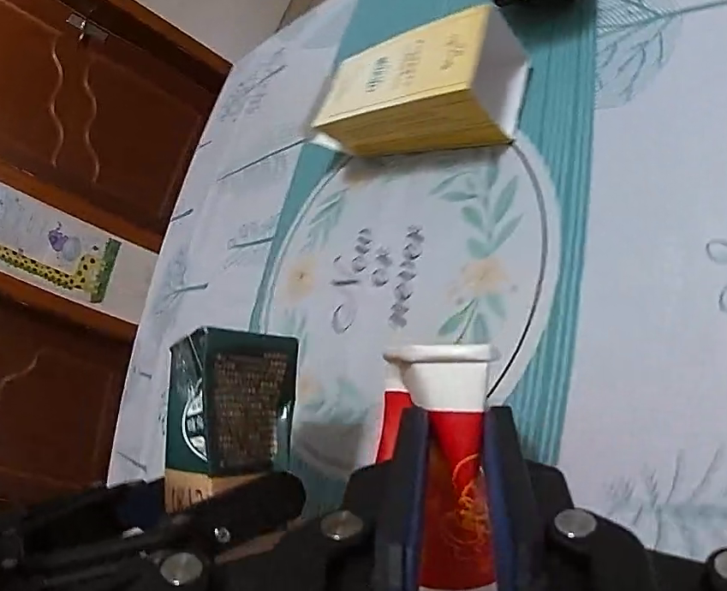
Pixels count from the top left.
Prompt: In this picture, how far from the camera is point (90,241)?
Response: Approximately 1747 millimetres.

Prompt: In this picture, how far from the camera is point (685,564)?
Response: Approximately 65 millimetres.

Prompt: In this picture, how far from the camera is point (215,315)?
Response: Approximately 386 millimetres.

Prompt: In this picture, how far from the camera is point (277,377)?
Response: Approximately 192 millimetres.

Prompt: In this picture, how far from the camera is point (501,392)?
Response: Approximately 192 millimetres.

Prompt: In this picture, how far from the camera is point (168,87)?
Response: Approximately 2102 millimetres.

